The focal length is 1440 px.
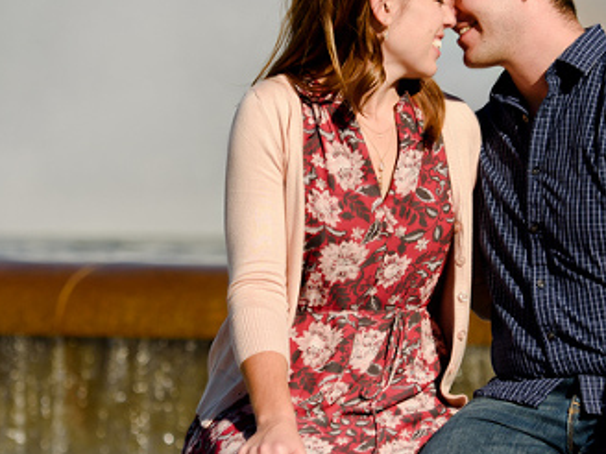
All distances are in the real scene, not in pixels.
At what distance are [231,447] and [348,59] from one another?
2.49 ft

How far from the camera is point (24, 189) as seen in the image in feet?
78.0

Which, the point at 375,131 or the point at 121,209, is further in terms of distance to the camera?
the point at 121,209

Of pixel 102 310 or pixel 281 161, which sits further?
pixel 102 310

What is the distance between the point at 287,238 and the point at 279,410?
1.18 ft

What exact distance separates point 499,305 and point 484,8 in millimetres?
591

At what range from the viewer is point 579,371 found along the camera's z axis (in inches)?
106

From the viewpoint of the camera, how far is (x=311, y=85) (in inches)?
109

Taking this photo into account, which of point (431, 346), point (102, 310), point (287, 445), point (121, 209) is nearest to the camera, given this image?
point (287, 445)

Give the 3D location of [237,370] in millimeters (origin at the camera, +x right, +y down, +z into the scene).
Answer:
(-121, 263, 2675)

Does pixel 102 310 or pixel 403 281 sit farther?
pixel 102 310

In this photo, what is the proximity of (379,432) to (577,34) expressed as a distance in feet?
2.98

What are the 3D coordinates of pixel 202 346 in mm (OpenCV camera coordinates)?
(-317, 374, 4567)

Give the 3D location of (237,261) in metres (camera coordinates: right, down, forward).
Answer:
(-0.12, 0.06, 2.62)

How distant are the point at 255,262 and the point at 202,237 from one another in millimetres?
10893

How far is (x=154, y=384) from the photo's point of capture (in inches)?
183

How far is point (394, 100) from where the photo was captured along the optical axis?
9.40ft

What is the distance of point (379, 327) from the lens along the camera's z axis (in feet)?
9.00

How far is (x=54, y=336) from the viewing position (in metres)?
4.64

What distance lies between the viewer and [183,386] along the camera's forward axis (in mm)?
4625

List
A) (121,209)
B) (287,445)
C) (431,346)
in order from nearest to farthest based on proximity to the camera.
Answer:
(287,445) < (431,346) < (121,209)

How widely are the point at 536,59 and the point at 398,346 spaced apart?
64 cm

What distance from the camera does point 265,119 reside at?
8.79 ft
